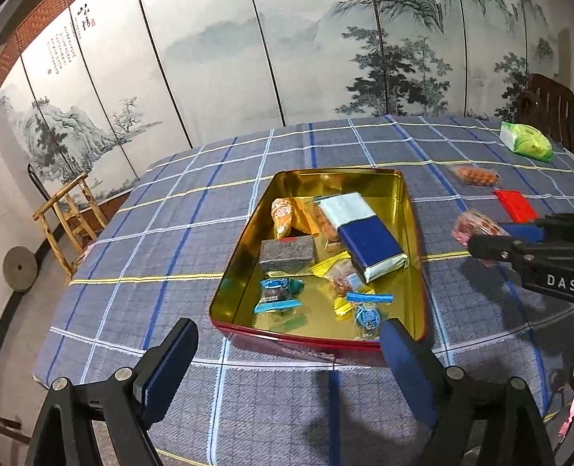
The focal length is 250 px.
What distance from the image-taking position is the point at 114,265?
365mm

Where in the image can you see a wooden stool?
[69, 219]

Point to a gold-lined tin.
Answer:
[409,236]

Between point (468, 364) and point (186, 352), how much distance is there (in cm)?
22.2

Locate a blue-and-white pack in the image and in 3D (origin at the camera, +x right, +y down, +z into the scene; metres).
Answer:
[367,240], at (0.084, 0.007, 0.255)

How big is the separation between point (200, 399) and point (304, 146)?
0.497 metres

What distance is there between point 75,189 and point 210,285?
189.6 cm

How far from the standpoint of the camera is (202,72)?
0.954 metres

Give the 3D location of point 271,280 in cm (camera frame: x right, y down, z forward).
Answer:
(-1.5, 4.6, 24.2)

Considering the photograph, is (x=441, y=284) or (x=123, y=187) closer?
(x=441, y=284)

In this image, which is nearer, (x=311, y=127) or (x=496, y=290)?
(x=496, y=290)

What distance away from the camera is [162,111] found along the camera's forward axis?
1086 millimetres

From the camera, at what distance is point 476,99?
93.3 cm

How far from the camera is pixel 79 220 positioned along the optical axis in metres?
0.996

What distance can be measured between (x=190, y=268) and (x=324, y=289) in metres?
0.179

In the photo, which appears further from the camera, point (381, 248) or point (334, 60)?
point (334, 60)

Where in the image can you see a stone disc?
[19, 267]

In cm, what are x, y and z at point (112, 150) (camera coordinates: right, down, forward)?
(-107.8, -53.7, 123.8)

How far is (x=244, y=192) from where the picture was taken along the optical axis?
43.0 cm

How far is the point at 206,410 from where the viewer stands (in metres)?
0.178

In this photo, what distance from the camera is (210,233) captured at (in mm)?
365
